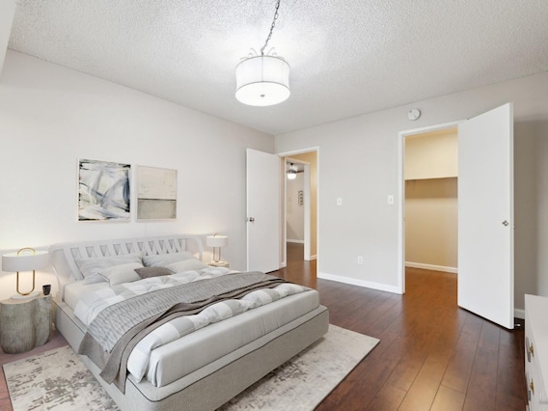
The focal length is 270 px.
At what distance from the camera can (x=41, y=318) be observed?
2362 millimetres

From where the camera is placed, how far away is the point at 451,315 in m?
3.25

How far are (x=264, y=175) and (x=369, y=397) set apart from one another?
152 inches

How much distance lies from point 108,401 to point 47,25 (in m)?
2.92

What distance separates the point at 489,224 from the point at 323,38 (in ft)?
8.63

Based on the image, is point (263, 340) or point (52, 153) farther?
point (52, 153)

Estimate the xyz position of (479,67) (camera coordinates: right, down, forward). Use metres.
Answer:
(2.16, -1.46, 2.96)

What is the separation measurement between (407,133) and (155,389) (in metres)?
4.15

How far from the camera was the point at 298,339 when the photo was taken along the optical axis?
2194 mm

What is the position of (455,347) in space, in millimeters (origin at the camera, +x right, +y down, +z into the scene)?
(1613, 1268, 2502)

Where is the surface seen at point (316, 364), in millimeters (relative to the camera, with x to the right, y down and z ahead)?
(332, 1250, 2170)

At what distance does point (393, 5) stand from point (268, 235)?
3868 mm

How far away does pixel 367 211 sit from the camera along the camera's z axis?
4359 millimetres

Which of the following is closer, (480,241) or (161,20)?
(161,20)

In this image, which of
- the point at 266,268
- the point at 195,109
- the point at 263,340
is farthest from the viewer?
the point at 266,268

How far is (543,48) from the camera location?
2654 mm

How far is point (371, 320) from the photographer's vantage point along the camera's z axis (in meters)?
3.07

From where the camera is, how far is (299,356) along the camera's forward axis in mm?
2279

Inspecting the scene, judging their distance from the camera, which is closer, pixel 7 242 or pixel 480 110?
pixel 7 242

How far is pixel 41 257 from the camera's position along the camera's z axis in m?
2.33

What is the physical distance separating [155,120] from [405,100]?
3.45m

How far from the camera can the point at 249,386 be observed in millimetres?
1802

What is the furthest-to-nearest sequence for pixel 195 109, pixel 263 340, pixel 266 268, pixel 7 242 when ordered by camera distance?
pixel 266 268, pixel 195 109, pixel 7 242, pixel 263 340
